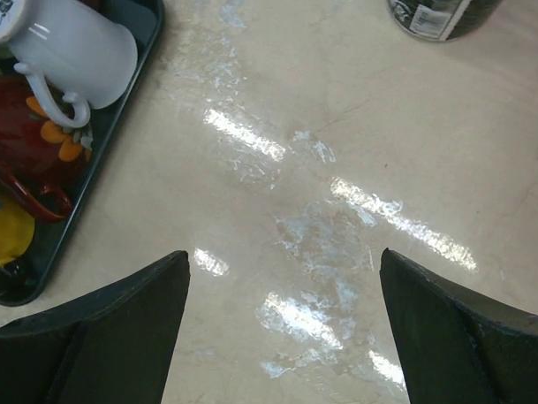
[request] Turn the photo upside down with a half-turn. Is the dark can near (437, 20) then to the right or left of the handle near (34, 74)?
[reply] left
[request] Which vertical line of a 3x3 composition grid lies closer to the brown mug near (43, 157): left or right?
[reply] left
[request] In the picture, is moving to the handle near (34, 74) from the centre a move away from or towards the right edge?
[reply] away from
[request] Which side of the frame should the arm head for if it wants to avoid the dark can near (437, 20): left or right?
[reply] left
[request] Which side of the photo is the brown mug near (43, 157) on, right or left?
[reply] left
